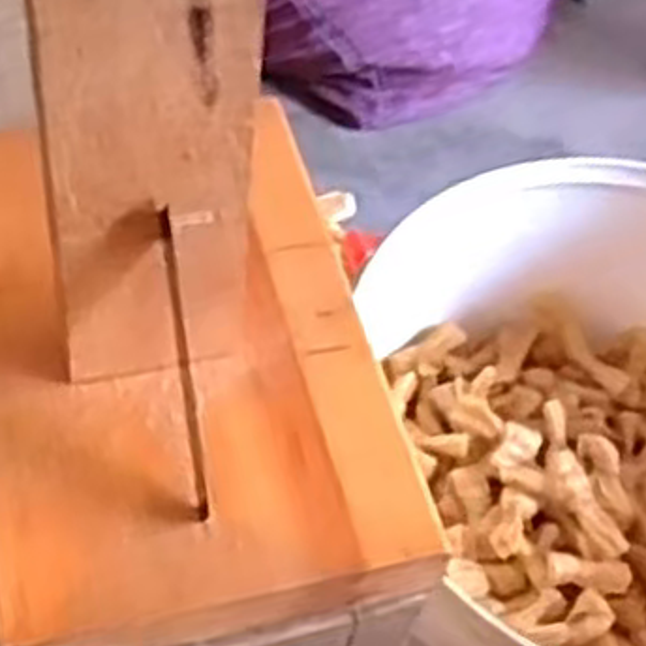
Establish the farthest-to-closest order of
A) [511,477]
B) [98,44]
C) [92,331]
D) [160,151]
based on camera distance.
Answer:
[511,477] > [92,331] > [160,151] > [98,44]

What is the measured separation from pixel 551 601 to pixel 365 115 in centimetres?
62.9

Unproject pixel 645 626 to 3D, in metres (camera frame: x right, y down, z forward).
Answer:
(0.162, 0.153, 0.680)

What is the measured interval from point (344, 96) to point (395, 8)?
101mm

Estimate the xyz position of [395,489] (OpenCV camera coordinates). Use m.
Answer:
(0.022, 0.052, 0.412)

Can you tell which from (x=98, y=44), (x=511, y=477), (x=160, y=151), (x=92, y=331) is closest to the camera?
(x=98, y=44)

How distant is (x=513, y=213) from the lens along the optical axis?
0.725m

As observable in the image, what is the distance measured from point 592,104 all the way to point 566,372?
534 mm

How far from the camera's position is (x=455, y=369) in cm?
75.9

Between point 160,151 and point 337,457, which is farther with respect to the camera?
point 337,457

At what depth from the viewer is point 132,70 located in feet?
1.034

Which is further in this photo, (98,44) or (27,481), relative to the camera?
(27,481)

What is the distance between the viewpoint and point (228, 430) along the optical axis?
0.421 meters

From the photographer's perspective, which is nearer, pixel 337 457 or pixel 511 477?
pixel 337 457

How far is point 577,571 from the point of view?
2.189 feet

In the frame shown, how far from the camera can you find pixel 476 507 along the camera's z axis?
68.9 centimetres

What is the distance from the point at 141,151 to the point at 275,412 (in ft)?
0.389

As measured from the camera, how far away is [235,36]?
0.320 metres

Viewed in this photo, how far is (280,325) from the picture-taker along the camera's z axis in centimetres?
44.5

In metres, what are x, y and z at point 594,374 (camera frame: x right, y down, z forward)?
(0.159, 0.030, 0.779)

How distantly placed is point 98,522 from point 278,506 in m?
0.057

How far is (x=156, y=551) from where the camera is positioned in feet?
1.278

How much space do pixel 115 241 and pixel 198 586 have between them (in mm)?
106
